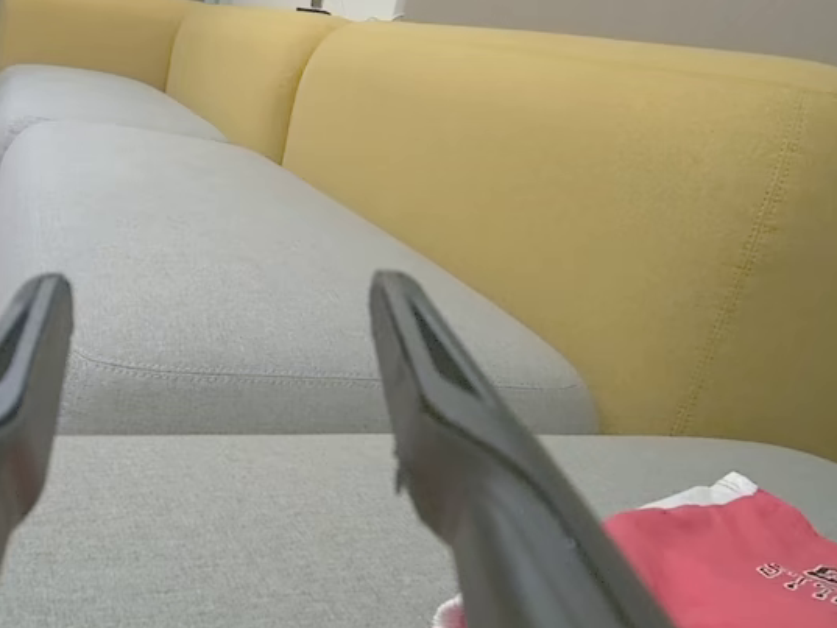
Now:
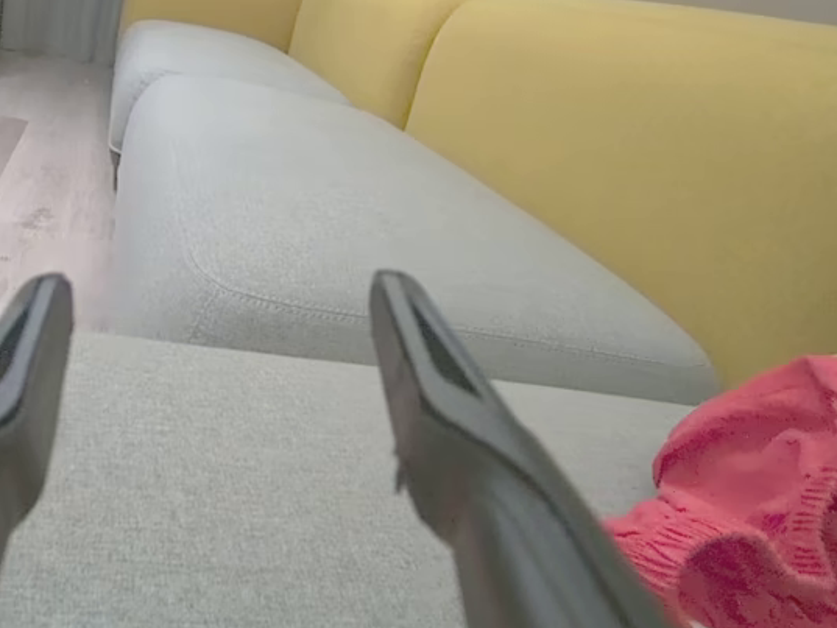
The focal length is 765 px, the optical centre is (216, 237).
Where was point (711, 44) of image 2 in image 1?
[556, 68]
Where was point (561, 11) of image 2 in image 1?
[420, 40]
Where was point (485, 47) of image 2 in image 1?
[350, 79]
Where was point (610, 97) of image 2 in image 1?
[469, 123]
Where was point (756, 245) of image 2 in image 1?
[615, 261]
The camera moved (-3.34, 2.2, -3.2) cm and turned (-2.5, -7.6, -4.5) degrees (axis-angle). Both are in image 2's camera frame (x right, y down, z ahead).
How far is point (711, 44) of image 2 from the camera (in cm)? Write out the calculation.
Same point in image 1: (556, 68)
Lens distortion: too large to triangulate
Depth: about 91.9 cm
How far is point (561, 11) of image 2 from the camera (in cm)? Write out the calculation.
Same point in image 1: (420, 40)
Lens distortion: small
With the camera's turn undone = (420, 40) rotated by (2.5, 7.6, 4.5) degrees = (554, 15)
Parallax in x = 554 - 561 = -7 px, too small to triangulate
Depth: about 126.3 cm
